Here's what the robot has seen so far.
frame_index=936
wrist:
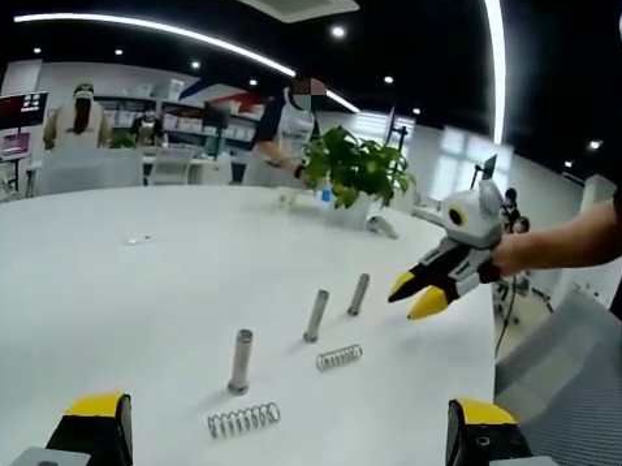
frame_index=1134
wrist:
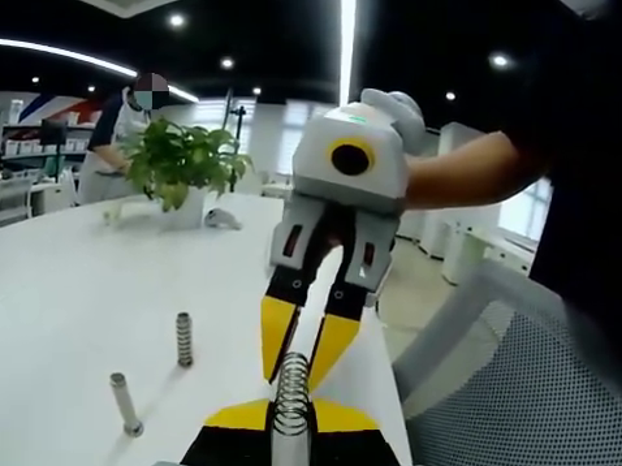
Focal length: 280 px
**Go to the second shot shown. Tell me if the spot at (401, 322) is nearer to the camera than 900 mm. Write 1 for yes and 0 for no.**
0

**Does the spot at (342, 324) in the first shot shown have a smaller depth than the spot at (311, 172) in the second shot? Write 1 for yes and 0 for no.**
0

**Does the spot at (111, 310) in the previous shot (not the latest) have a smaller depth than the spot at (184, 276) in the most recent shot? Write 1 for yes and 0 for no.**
1

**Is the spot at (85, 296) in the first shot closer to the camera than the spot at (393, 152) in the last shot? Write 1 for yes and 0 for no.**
0

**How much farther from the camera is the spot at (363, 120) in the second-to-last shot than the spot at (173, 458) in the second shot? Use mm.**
4907 mm.

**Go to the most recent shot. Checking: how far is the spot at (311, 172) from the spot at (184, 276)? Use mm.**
Approximately 357 mm.

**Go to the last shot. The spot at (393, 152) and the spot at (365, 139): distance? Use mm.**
Approximately 20 mm.

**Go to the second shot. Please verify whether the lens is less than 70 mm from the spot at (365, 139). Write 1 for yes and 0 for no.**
0

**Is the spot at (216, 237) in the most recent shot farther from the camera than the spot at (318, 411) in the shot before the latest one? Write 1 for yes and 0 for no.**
1

